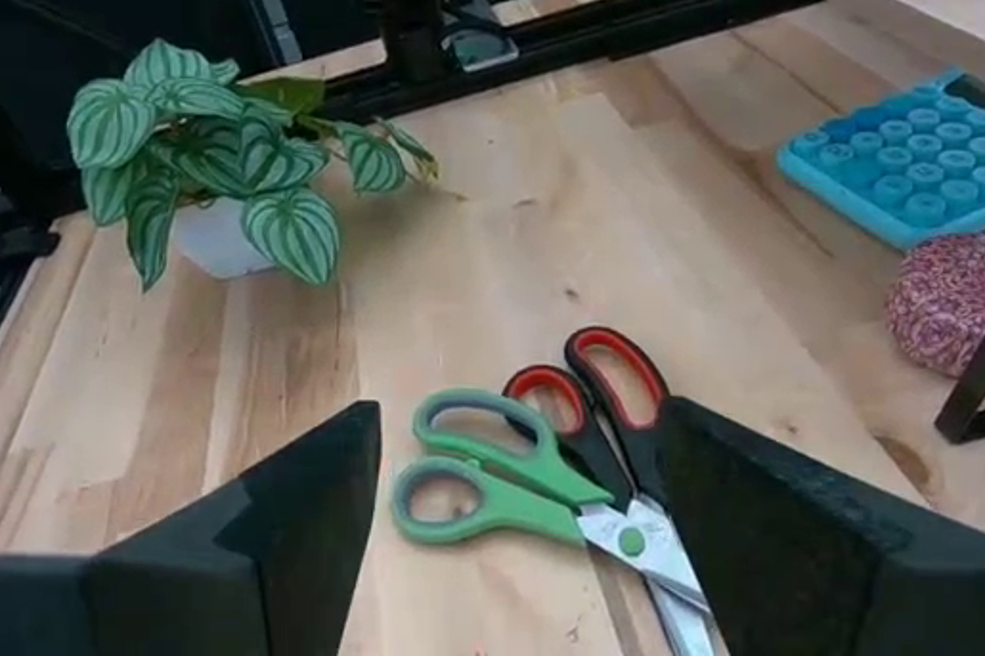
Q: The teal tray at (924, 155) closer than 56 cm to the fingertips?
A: Yes
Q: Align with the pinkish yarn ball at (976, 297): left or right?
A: Right
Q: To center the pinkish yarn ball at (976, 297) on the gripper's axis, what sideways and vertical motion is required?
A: 20.3 cm to the right, 2.5 cm down
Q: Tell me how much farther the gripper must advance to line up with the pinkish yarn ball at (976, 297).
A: 14.4 cm
